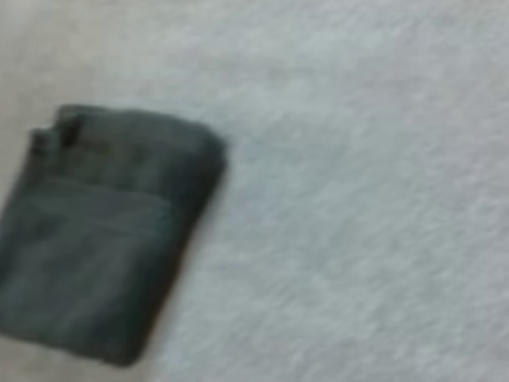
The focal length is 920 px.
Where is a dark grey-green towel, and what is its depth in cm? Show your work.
Location: (76, 264)
Opposite edges: (39, 344), (142, 112)
Span in pixels = √((142 − 39)² + (344 − 112)²) = 254 px
Real span ≈ 14.2 cm
Distance = focal length × real span / span in pixels = 920 × 14.2 / 254 = 51.4 cm
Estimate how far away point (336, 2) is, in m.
0.488
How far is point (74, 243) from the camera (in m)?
0.518
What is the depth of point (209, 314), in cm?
47.5
